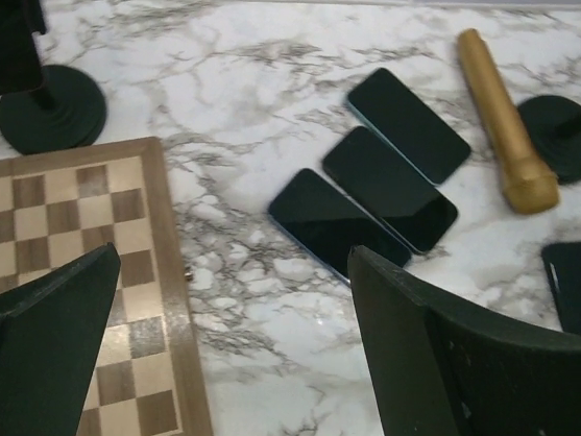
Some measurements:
Is the separation between the gold microphone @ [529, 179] and the tool tip below 24 cm? True or false?
=> False.
Would the gripper have to move left or right to meet the black phone stand @ [61, 116]?
=> Left.
How far in the gripper's pointing direction does the black phone stand @ [61, 116] lie beyond the fingertips? Roughly is fine.
=> 26 cm.
